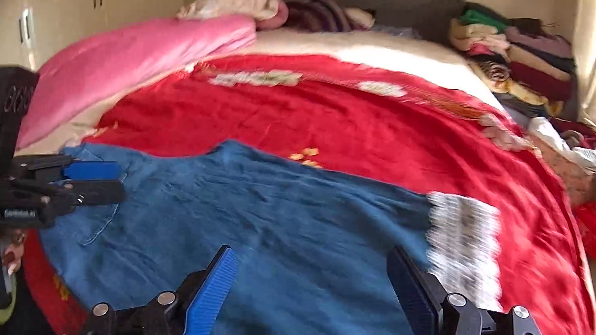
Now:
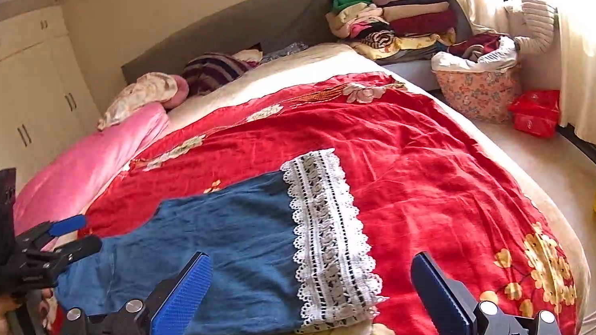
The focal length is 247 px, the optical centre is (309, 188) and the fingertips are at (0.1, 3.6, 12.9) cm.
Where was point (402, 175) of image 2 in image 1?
[536, 278]
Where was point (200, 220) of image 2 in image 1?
[284, 208]
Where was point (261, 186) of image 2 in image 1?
[392, 204]
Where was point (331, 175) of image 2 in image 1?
[488, 244]
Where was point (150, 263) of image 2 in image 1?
[178, 232]
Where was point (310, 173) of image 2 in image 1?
[466, 226]
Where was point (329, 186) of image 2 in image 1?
[486, 260]
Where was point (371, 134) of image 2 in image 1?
[512, 199]
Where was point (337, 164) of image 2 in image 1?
[495, 233]
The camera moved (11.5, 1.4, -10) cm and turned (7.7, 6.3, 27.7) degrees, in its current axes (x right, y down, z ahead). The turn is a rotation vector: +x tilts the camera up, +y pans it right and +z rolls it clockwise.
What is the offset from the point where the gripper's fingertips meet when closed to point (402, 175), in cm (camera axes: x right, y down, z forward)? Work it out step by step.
Same point in image 1: (536, 278)
Lens distortion: too large to triangulate
Depth ≈ 26.6 cm
Right of the camera ≈ 10.6 cm
Down from the camera ≈ -1.5 cm
Offset = (right, down, depth) - fingertips = (10.6, -1.5, 26.6) - (0.1, 3.6, 12.9) = (10.5, -5.1, 13.7) cm
Would the fingertips close on that exact spot? no
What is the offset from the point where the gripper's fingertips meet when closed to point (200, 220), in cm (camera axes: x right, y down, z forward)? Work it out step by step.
Same point in image 1: (284, 208)
Lens distortion: too large to triangulate
Depth ≈ 29.6 cm
Right of the camera ≈ -14.1 cm
Down from the camera ≈ 4.1 cm
Offset = (right, down, depth) - fingertips = (-14.1, 4.1, 29.6) - (0.1, 3.6, 12.9) = (-14.2, 0.5, 16.7) cm
Would the fingertips close on that exact spot? no
